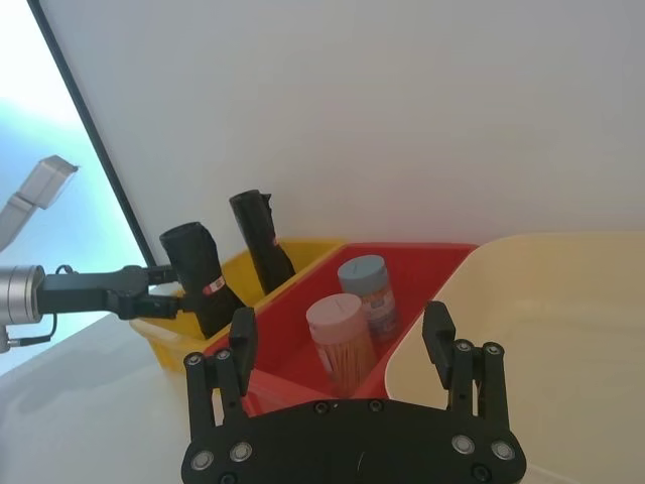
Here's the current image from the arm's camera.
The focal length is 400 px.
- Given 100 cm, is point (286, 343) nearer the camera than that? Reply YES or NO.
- YES.
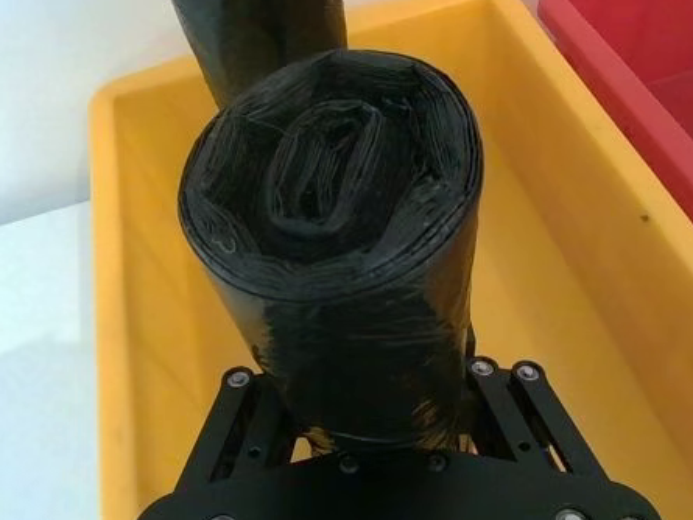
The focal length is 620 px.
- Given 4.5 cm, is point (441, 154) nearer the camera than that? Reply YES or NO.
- NO.
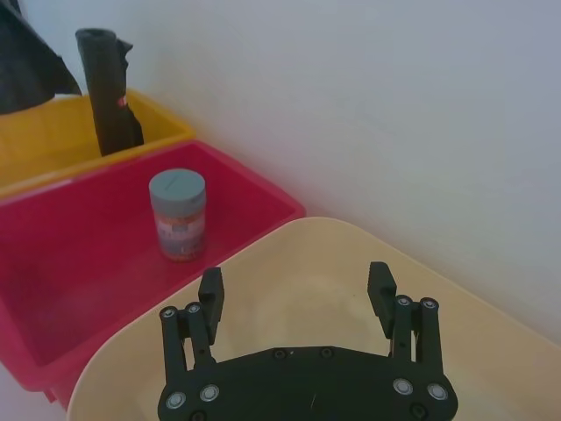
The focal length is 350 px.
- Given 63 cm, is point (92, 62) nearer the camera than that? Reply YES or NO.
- YES.
